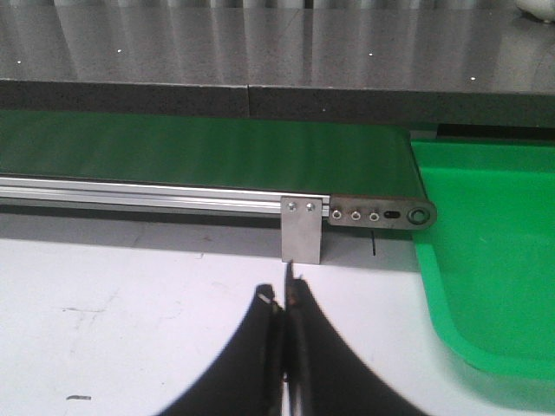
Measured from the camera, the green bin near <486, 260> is 37 cm away.
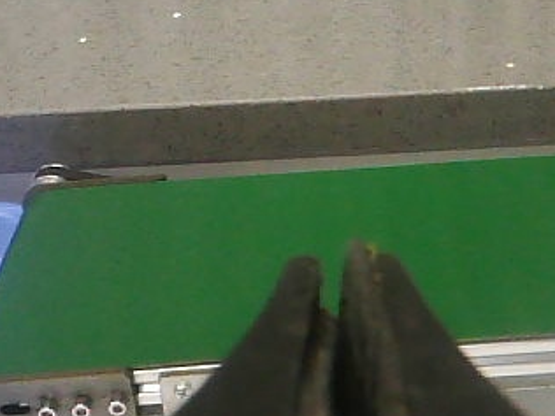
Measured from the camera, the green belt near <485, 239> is 43 cm away.
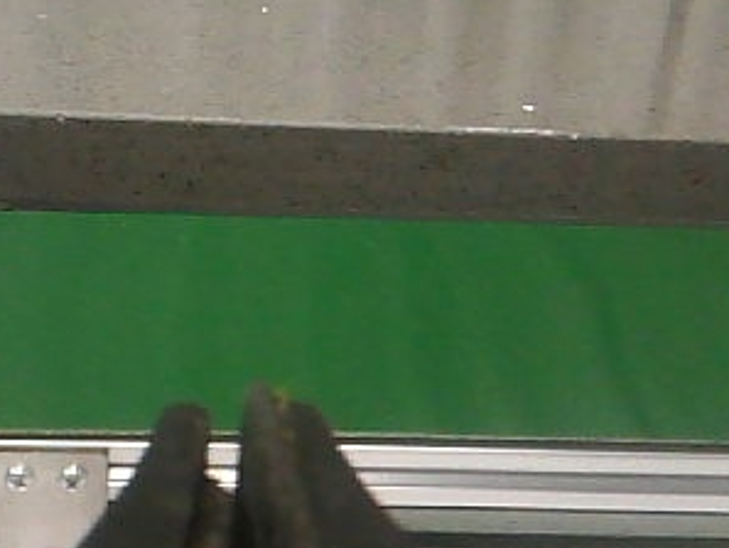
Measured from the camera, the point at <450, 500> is 35 cm away.
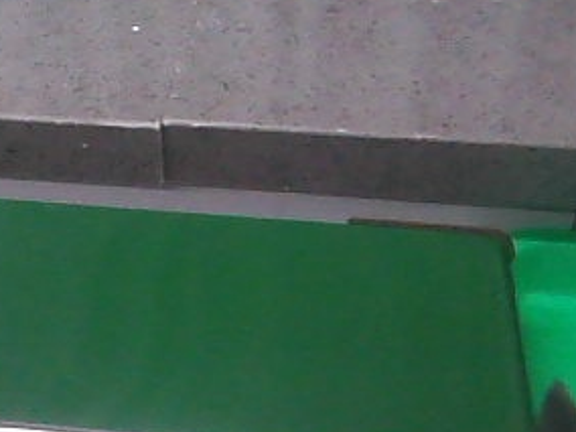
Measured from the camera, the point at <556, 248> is 56 cm away.
